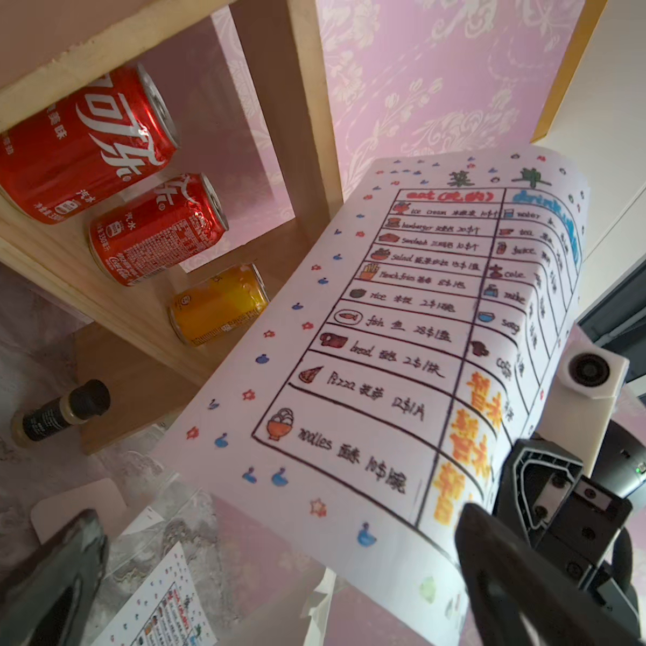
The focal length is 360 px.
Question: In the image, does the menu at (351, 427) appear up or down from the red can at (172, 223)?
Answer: Down.

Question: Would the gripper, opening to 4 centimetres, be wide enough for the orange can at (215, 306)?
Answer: No.

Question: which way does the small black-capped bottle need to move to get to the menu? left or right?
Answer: Right.

